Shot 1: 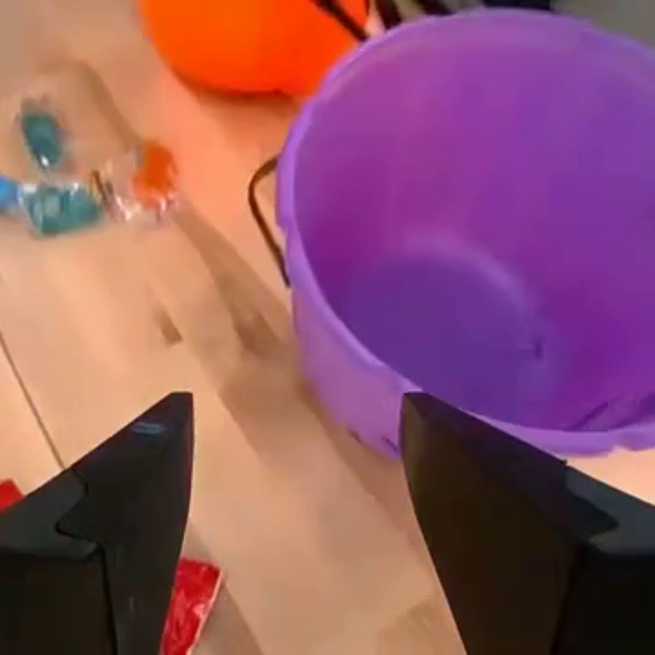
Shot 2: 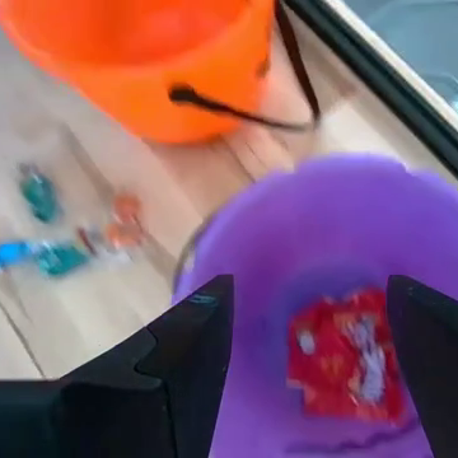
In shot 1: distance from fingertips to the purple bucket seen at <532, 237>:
245 mm.
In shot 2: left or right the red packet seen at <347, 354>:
Right.
